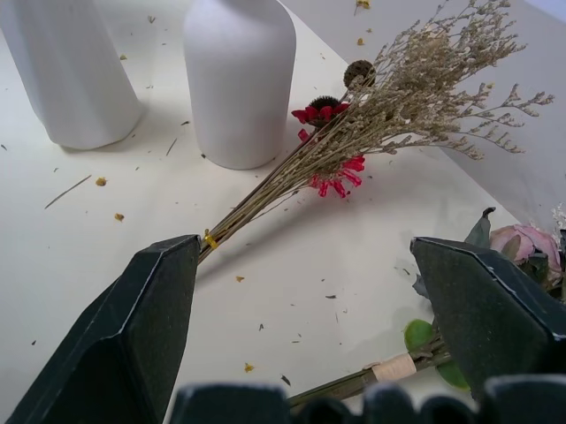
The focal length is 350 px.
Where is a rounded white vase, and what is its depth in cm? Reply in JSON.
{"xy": [240, 41], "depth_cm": 21.1}
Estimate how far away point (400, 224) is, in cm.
28.9
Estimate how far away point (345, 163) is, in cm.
25.7
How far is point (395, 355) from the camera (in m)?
0.23
